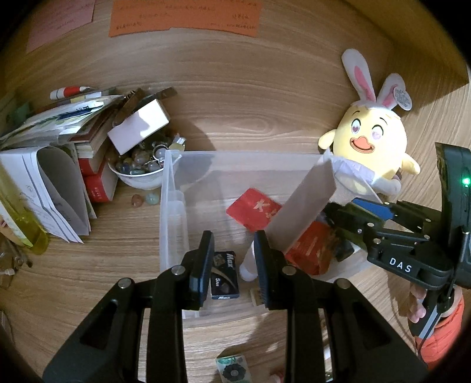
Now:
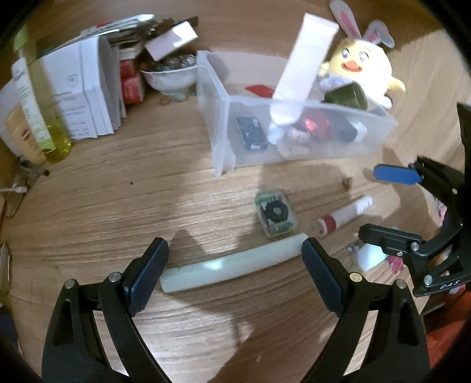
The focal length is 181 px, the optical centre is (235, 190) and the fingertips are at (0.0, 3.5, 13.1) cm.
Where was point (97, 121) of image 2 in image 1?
[64, 230]
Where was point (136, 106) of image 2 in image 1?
[107, 204]
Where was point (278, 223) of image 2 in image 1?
[233, 381]
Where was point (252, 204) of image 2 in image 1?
[214, 359]
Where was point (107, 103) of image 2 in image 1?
[67, 218]
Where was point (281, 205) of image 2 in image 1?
[239, 368]
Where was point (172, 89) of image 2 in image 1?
[143, 189]
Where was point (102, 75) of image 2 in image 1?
[55, 192]
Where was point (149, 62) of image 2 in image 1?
[116, 154]
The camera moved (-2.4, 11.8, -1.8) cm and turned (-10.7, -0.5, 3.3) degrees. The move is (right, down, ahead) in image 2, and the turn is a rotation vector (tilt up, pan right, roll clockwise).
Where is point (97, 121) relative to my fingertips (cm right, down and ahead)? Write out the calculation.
Match in image 1: (64, 230)
Lens distortion: too large to triangulate
Depth ≈ 16.3 cm
Right of the camera ≈ -16.9 cm
Down from the camera ≈ -8.6 cm
Offset = (right, down, depth) - fingertips = (-16.9, -8.6, 16.3) - (0.0, 3.5, 13.1) = (-16.9, -12.1, 3.2) cm
Between the fingers? no
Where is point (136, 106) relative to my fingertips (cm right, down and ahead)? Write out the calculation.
Match in image 1: (107, 204)
Lens distortion: too large to triangulate
Depth ≈ 23.1 cm
Right of the camera ≈ -15.5 cm
Down from the camera ≈ -13.2 cm
Offset = (right, down, depth) - fingertips = (-15.5, -13.2, 23.1) - (0.0, 3.5, 13.1) = (-15.5, -16.7, 10.0) cm
Between the fingers? no
